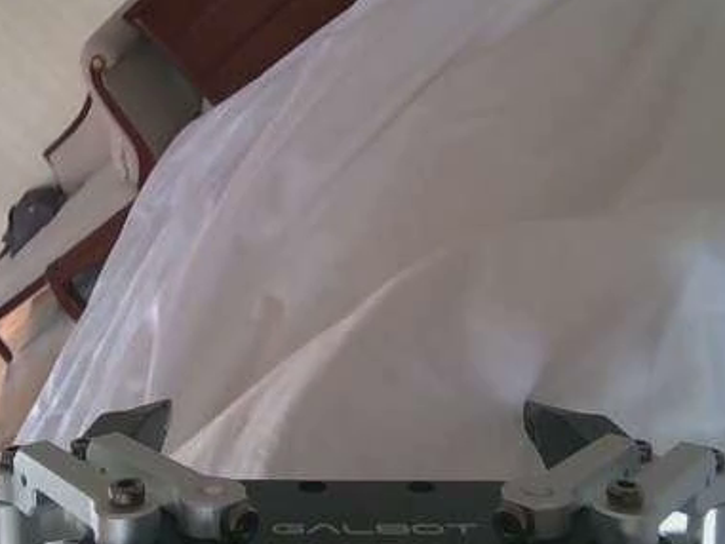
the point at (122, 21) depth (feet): 9.4
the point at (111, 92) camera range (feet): 9.3
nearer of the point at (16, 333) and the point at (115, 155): point at (115, 155)
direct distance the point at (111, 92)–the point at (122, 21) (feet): 1.0
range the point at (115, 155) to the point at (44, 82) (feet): 2.4
